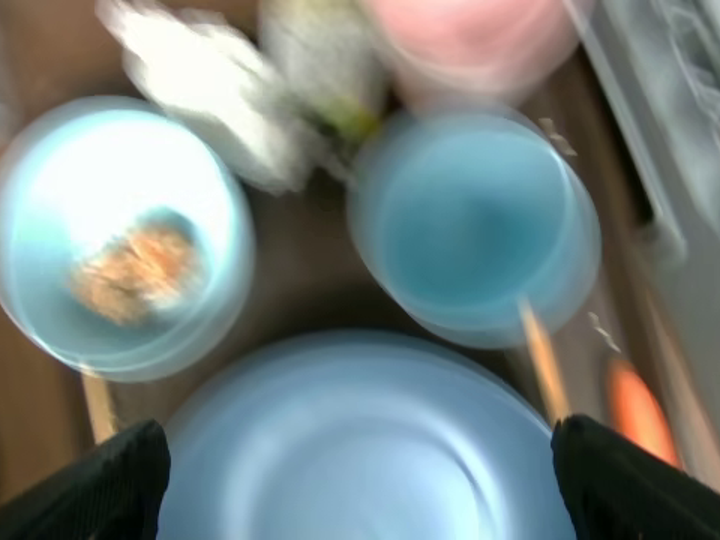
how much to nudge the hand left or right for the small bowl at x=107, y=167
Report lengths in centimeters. left 12.3 cm
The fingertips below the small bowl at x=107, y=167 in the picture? yes
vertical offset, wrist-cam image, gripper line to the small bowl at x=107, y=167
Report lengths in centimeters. up 1.4 cm
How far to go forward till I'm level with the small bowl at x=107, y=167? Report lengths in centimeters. 16.1 cm
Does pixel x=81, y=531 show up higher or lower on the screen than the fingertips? lower
